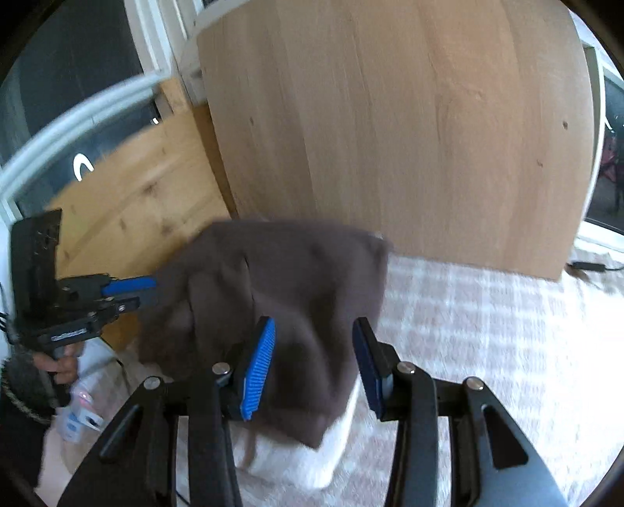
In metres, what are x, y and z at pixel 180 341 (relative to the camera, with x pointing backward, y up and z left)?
(-0.191, -0.078, 0.124)

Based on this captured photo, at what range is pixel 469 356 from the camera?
19.3 cm

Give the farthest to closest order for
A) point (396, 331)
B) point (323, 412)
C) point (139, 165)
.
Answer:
point (139, 165), point (396, 331), point (323, 412)

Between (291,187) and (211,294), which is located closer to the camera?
(211,294)

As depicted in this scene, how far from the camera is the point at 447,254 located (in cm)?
29.9

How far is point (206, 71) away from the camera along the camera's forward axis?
295 millimetres

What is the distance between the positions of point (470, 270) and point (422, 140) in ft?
0.579

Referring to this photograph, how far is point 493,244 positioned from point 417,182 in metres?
0.135

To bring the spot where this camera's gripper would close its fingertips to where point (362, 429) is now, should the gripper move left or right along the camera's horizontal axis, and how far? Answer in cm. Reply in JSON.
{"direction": "right", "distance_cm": 4.5}

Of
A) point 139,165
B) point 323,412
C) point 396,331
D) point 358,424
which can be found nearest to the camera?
point 323,412

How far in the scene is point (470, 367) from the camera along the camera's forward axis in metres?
0.184

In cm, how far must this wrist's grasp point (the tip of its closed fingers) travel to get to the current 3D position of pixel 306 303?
5.7

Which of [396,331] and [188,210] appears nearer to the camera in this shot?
[396,331]

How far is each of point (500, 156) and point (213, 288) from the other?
34.4 centimetres

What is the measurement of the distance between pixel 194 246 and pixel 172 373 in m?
0.153

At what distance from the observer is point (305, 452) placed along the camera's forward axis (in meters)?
0.141

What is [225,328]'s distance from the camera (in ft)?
0.615

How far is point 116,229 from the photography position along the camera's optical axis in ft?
0.983

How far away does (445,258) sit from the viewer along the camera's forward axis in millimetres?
295

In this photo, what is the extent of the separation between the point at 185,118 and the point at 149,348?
411mm

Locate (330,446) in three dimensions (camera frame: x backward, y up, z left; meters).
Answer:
(-0.148, -0.151, -0.015)

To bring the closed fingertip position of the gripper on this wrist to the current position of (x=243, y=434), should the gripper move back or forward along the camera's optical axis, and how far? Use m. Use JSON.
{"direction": "forward", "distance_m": 0.028}

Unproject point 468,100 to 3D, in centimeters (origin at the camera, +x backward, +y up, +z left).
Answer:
(-17.7, 17.4, -17.2)

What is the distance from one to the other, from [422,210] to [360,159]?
0.341 ft

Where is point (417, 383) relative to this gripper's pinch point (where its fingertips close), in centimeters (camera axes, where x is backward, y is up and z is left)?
(6.7, -0.3, -3.2)

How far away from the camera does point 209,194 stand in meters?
0.437
